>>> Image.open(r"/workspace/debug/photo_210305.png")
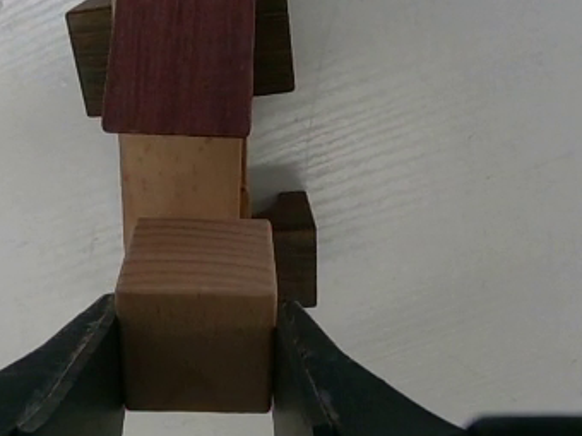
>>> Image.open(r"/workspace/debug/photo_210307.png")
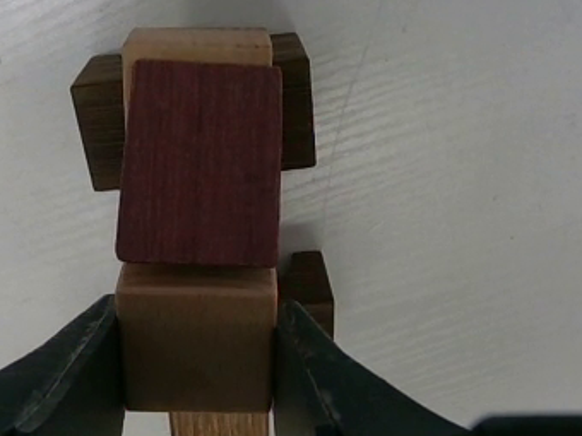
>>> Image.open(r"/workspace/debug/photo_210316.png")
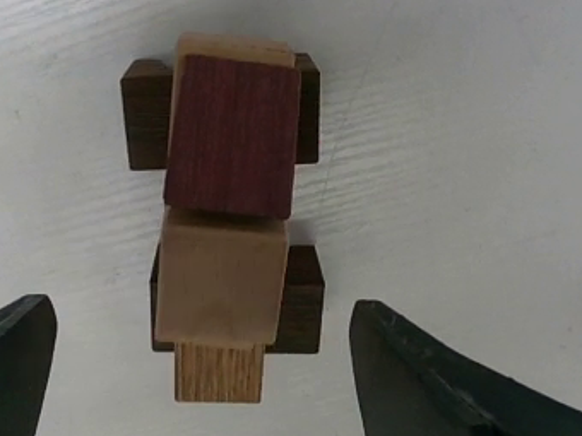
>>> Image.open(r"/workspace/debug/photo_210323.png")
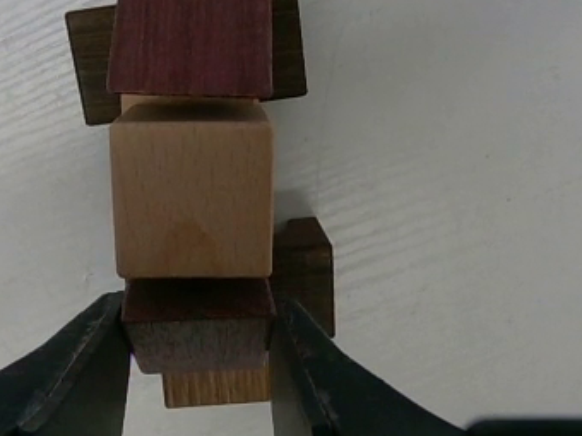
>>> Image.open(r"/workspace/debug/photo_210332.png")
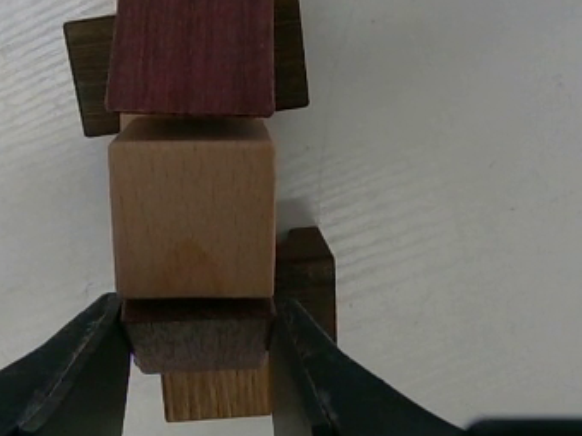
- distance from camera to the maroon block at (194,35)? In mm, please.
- It's roughly 123 mm from the lens.
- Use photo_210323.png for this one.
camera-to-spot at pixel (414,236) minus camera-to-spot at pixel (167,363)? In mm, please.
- I'd say 85 mm.
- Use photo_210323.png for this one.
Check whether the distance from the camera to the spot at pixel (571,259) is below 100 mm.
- no
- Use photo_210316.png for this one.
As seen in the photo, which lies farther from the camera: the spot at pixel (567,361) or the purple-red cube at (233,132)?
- The spot at pixel (567,361) lies farther out.
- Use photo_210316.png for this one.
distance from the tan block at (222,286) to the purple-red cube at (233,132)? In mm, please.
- Around 37 mm.
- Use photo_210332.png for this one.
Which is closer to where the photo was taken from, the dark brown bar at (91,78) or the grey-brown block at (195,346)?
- The grey-brown block, I think.
